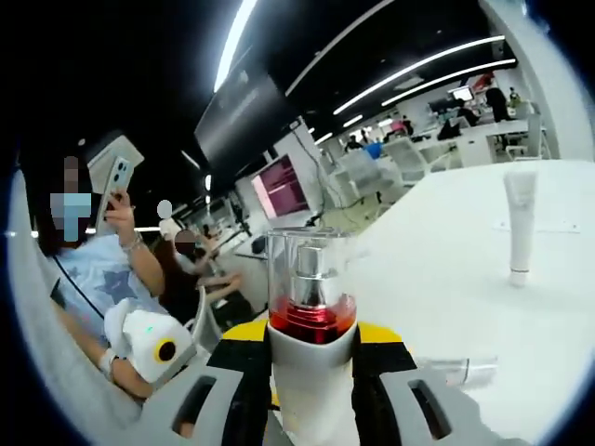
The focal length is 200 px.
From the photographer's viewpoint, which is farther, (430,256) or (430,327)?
(430,256)

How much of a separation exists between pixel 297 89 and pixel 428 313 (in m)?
4.326

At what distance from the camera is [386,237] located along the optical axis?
1.887 ft

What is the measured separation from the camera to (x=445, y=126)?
168.8cm

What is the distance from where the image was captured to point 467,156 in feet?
4.854

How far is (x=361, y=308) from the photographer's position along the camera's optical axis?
366 millimetres

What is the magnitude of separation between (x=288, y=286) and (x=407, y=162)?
198.8cm

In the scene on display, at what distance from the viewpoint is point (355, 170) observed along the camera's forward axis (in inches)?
105.63

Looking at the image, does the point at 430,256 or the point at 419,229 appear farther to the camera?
the point at 419,229

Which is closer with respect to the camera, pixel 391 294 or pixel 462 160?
pixel 391 294

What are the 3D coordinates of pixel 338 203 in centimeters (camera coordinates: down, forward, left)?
(-58.5, 376.0, -55.8)

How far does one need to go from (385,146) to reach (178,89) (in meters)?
2.655

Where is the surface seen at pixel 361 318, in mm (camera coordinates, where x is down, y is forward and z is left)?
(164, 344, -98)

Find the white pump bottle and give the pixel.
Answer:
(311, 373)

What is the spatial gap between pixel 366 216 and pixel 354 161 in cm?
85.4

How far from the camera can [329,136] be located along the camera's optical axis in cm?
477.4

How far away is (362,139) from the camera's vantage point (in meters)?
4.660

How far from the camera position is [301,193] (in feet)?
2.248
